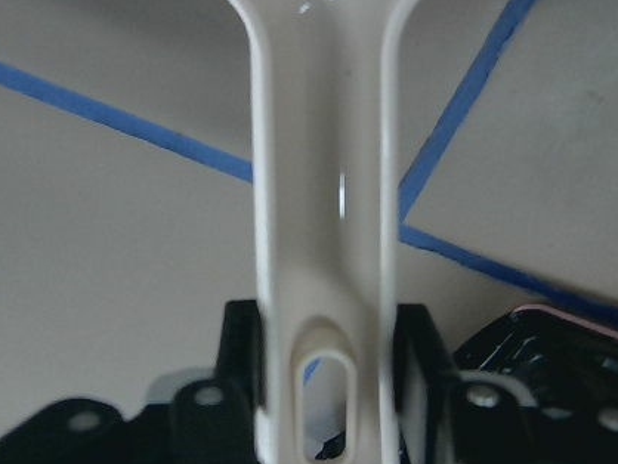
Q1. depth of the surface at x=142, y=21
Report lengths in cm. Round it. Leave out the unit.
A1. 28

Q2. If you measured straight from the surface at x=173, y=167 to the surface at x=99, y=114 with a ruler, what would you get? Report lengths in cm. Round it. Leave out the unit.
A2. 4

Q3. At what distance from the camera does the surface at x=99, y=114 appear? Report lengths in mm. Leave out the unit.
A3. 291

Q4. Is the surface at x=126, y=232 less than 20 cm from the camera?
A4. No.

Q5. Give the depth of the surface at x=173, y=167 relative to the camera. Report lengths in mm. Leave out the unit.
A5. 302

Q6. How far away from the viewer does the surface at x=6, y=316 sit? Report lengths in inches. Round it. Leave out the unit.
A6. 13

